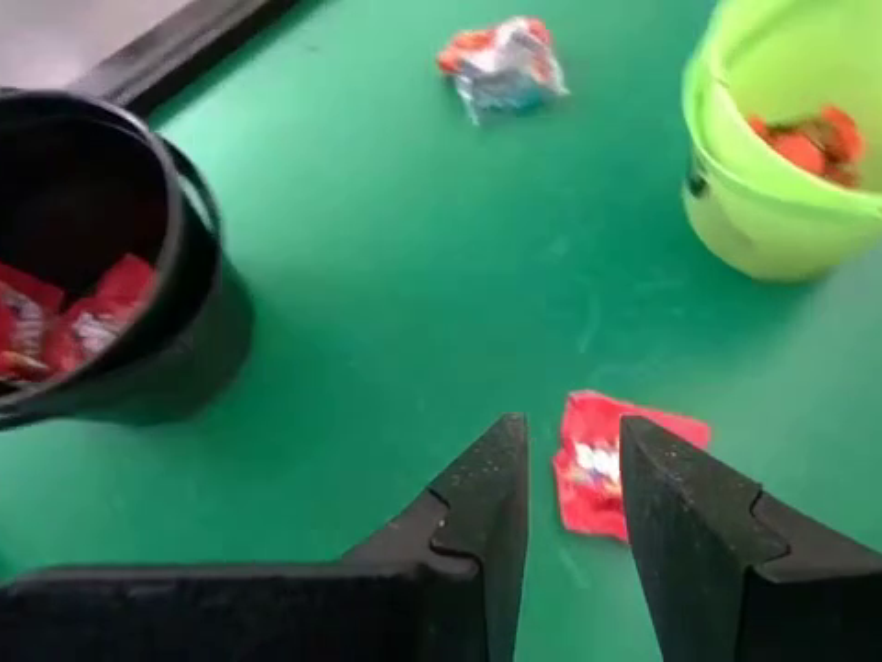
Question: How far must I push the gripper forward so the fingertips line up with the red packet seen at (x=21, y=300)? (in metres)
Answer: about 0.181 m

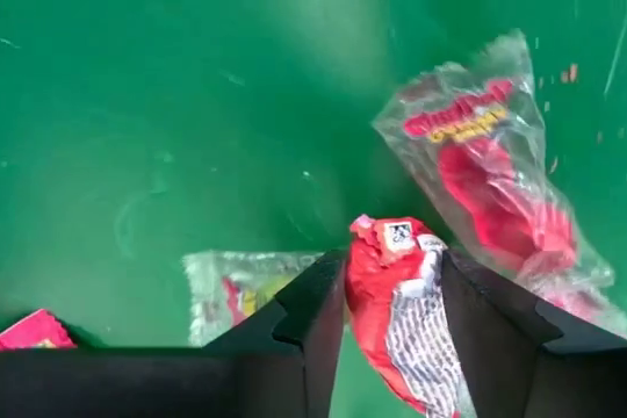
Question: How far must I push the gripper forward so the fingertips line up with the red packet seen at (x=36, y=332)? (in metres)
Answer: about 0.034 m

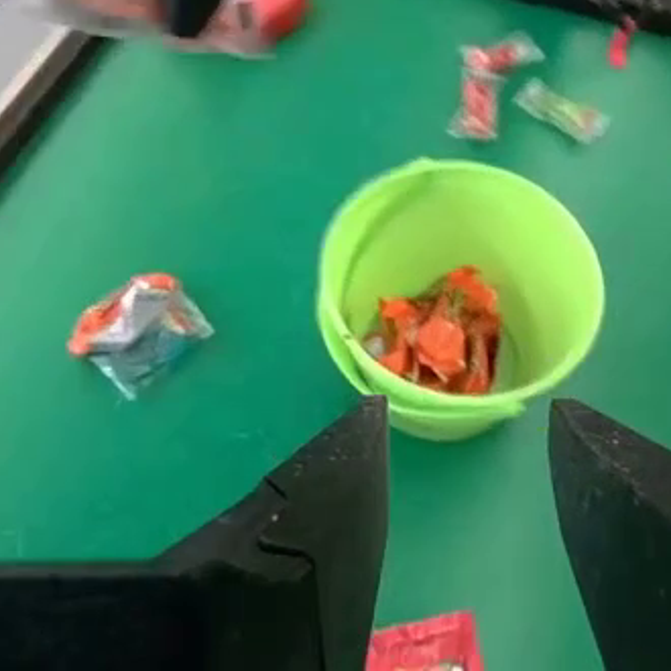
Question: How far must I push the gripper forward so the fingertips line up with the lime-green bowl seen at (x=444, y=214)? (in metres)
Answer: about 0.302 m

